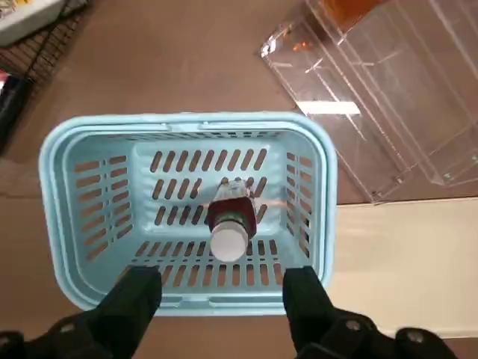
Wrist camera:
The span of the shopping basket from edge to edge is 32.2 cm.
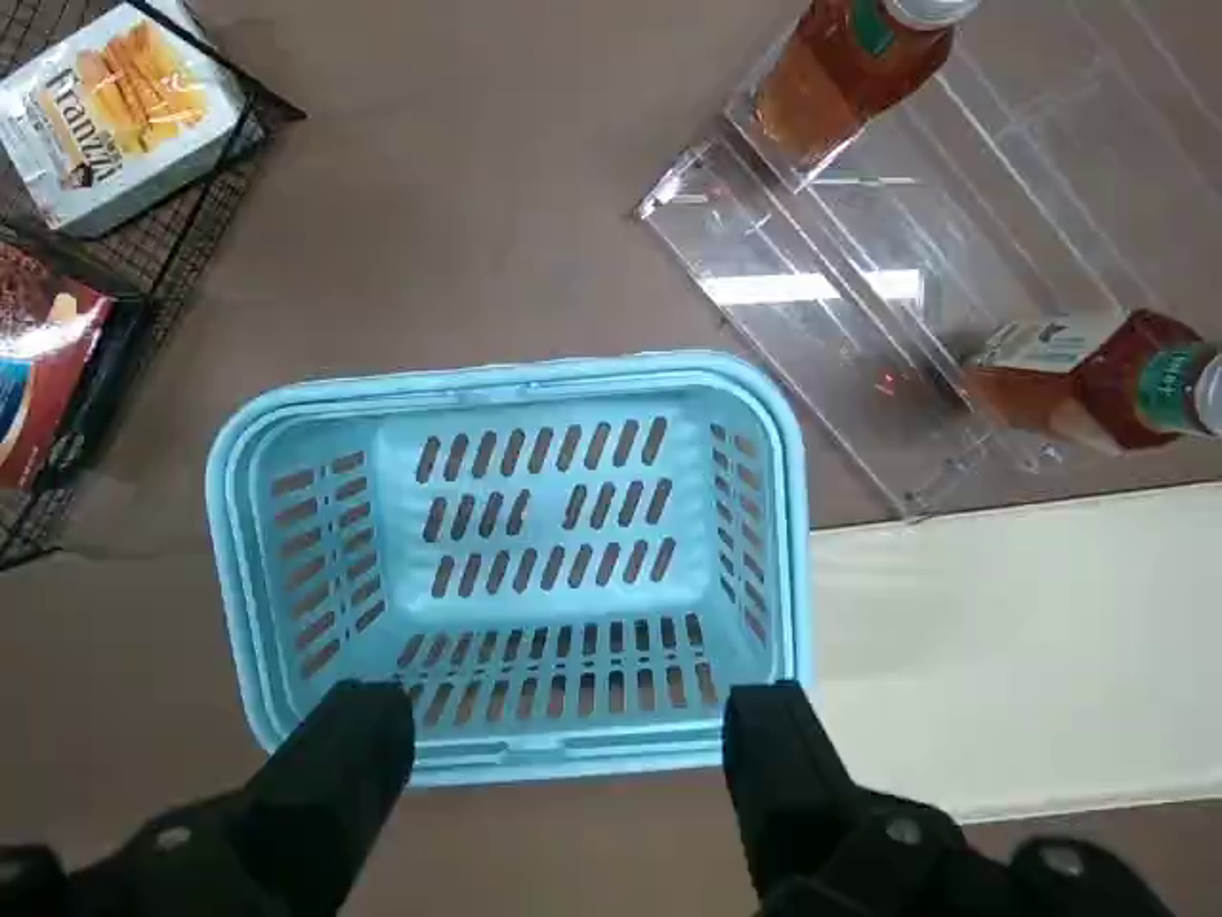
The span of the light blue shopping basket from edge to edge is 32.3 cm.
